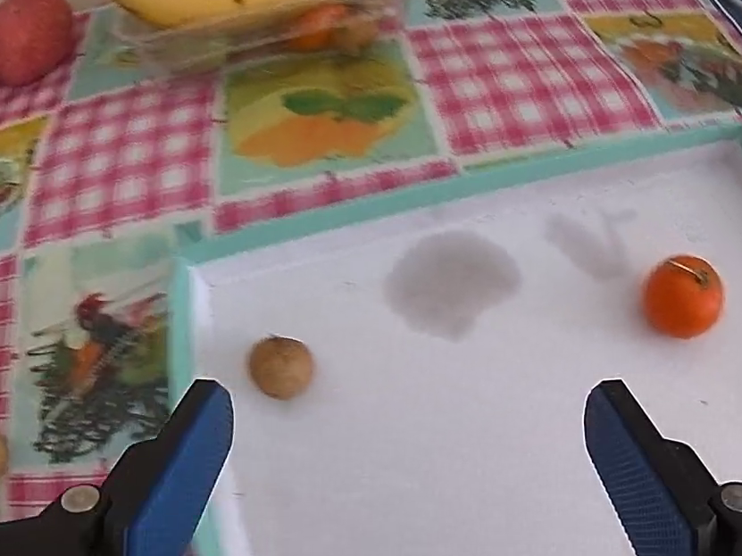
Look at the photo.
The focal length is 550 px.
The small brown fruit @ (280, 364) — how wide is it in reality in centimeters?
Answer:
2.5
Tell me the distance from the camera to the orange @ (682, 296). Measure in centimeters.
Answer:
20.0
